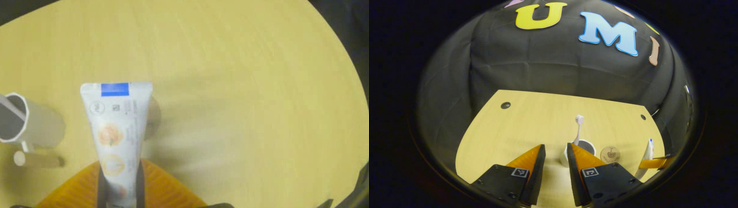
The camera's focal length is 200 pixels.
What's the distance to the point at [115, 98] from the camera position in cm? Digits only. 10.0
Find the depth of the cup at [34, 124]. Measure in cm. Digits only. 20.8
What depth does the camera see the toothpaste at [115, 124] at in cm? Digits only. 10.5
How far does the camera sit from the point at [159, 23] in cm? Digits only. 37.3
